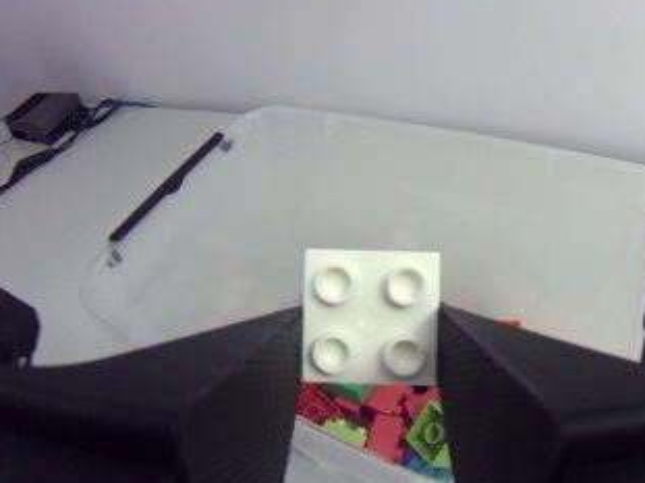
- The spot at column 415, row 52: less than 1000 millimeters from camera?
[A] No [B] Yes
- [B] Yes
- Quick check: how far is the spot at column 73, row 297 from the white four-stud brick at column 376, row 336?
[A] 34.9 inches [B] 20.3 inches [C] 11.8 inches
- [B] 20.3 inches
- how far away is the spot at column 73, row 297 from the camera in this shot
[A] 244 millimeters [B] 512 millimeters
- [B] 512 millimeters
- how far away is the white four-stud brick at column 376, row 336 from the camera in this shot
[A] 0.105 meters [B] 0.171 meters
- [A] 0.105 meters
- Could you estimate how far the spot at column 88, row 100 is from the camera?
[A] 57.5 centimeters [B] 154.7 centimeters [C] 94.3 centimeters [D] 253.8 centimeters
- [C] 94.3 centimeters
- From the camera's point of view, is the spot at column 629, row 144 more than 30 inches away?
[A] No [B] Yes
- [A] No
